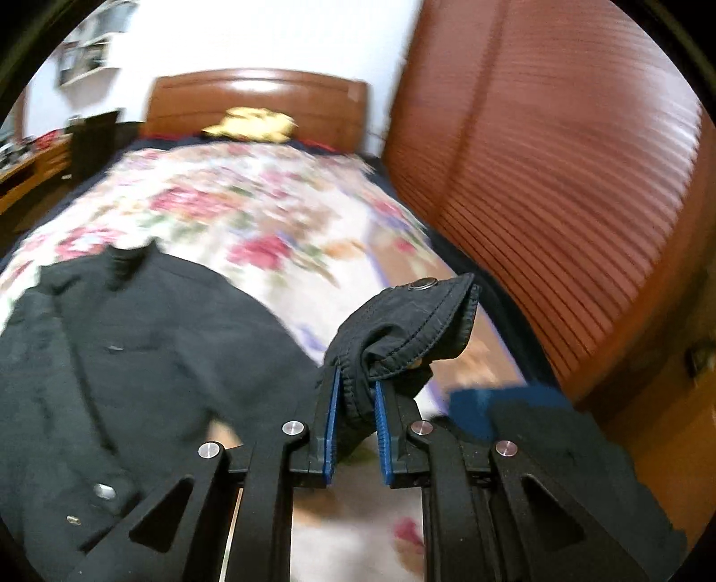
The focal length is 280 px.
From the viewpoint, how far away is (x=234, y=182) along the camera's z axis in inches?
33.98

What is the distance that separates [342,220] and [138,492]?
64.1cm

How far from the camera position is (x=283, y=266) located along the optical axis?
517 mm

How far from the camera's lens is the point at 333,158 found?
130.5cm

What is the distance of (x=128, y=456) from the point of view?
211mm

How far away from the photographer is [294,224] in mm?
639

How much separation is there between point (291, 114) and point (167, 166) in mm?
811

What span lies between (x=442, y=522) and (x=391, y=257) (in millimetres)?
536

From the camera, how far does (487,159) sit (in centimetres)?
63.4

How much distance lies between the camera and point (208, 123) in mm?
1311

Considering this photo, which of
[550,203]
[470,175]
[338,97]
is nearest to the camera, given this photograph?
[550,203]

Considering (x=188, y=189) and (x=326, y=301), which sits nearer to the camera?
(x=326, y=301)

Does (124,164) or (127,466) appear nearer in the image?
(127,466)

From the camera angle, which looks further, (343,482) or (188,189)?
(188,189)

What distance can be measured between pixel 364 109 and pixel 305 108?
0.356m

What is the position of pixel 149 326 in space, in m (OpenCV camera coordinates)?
(-0.287, 0.016, 0.351)

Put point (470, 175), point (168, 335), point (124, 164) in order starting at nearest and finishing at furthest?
point (168, 335), point (470, 175), point (124, 164)

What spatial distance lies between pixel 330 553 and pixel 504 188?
743 mm

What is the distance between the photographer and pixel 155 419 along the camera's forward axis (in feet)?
0.821

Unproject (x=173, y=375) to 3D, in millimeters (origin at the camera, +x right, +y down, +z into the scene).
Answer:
(-206, 70, 297)

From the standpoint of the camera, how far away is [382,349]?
0.113m

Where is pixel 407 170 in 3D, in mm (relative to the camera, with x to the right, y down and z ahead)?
(245, -618, 1141)

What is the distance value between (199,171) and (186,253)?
66.5cm
